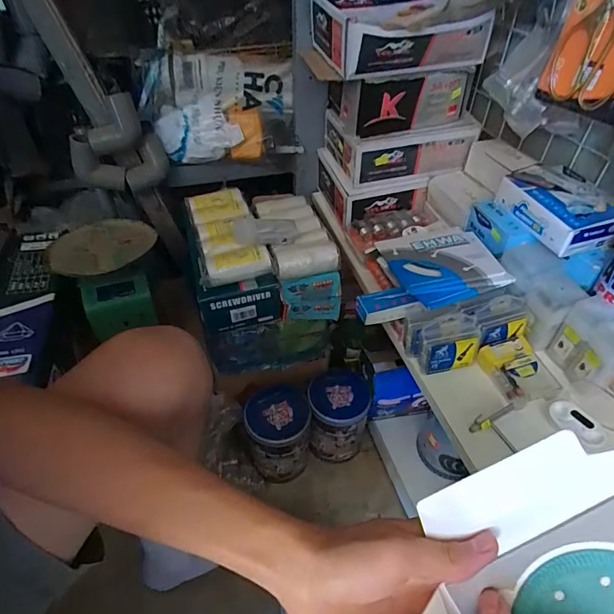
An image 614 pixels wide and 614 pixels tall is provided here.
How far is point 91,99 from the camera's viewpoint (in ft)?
2.142

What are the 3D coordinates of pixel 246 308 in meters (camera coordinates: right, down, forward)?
(-0.091, 0.002, 0.621)

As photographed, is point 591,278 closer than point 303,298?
Yes

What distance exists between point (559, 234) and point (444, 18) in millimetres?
317

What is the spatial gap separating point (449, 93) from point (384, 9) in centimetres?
16.0

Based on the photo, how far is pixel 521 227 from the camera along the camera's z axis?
1.850 feet

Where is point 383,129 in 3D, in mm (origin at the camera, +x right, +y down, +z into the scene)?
(121, -280, 655)

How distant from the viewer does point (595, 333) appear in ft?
1.570

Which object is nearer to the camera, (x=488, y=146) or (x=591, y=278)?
(x=591, y=278)

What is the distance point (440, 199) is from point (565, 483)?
58.0 centimetres

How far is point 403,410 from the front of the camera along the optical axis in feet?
2.634

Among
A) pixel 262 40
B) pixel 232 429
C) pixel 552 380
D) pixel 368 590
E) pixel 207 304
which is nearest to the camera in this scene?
pixel 368 590

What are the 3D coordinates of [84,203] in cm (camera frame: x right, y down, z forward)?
(-60.0, -28.0, 112.1)

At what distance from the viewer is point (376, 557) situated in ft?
0.780

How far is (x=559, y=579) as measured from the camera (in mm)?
243

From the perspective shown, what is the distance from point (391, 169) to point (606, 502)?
564mm

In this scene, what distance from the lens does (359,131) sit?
2.144 feet

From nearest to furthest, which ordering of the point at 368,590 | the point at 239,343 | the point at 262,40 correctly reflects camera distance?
the point at 368,590 → the point at 239,343 → the point at 262,40

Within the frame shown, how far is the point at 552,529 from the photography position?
0.247 meters

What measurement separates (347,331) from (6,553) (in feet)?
2.383

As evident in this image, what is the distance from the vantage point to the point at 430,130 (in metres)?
0.675

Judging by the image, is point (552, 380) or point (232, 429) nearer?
point (552, 380)

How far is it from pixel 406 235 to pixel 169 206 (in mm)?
456
